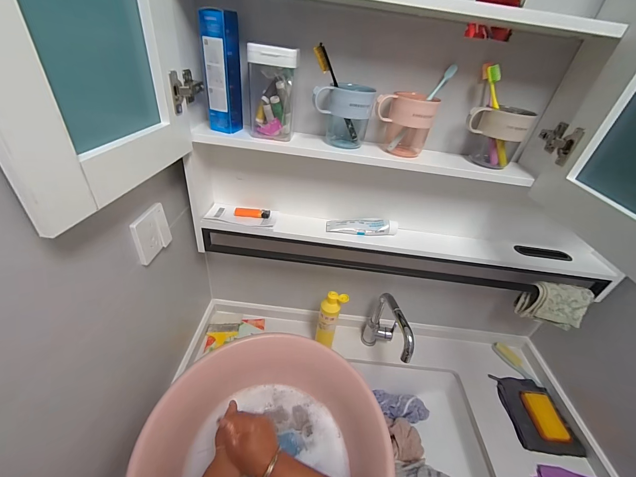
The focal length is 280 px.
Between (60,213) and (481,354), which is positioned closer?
(60,213)

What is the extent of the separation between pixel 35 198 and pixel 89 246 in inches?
5.43

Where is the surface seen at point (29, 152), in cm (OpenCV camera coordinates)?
(-25.8, -7.7, 24.8)

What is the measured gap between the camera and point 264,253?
74.2 centimetres

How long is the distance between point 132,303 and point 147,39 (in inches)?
16.73

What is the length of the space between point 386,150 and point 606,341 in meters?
0.701

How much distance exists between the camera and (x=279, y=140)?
0.534 meters

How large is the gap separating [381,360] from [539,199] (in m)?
0.591

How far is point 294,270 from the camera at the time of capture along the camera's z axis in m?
0.959

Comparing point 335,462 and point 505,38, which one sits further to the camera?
point 335,462

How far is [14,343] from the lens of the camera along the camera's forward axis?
0.304 m

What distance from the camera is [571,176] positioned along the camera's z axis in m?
0.450

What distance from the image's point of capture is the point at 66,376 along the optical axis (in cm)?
38.0

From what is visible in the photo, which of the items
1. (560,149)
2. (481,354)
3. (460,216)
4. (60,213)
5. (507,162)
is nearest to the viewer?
(60,213)

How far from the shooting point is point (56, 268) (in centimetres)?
34.2

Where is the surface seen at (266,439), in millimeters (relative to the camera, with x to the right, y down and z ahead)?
(-85, 331, 457)

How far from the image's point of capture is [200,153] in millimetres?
607

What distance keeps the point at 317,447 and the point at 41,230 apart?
61.8 cm

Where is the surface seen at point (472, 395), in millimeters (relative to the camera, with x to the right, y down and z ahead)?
(426, 433, 770)

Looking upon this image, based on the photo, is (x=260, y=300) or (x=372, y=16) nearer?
(x=372, y=16)

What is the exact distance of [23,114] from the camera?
0.784 feet

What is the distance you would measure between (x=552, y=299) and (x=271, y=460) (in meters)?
0.697

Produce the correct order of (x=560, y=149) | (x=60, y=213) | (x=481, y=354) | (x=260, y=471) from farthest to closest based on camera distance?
(x=481, y=354) > (x=560, y=149) > (x=260, y=471) > (x=60, y=213)
